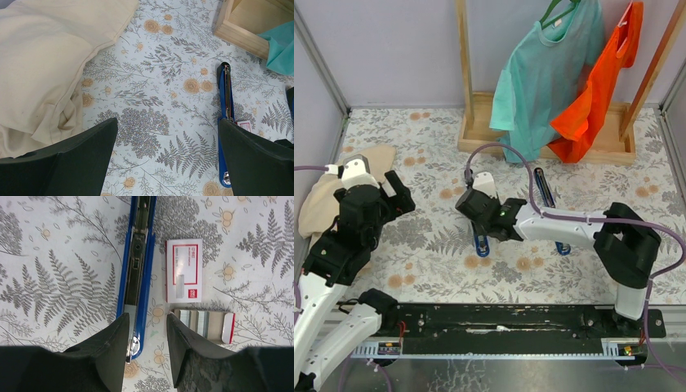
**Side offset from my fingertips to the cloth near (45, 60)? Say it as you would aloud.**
Left nineteen centimetres.

